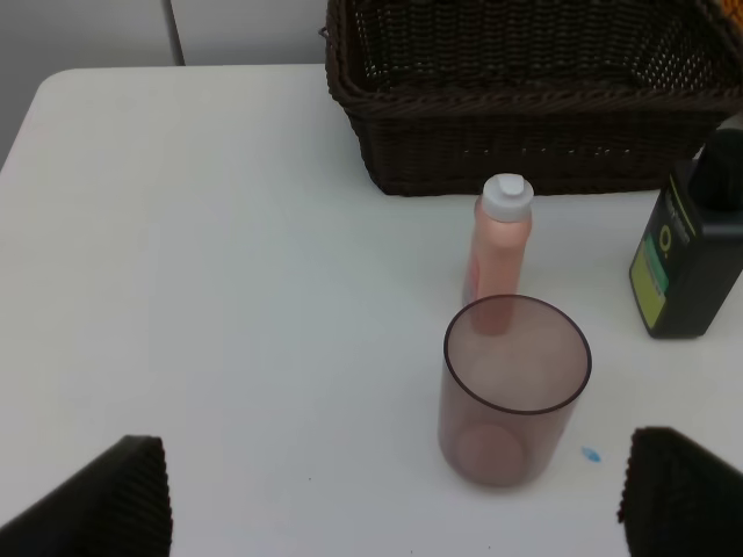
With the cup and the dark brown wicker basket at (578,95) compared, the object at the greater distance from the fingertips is the dark brown wicker basket.
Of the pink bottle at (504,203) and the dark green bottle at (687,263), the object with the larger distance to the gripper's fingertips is the dark green bottle.
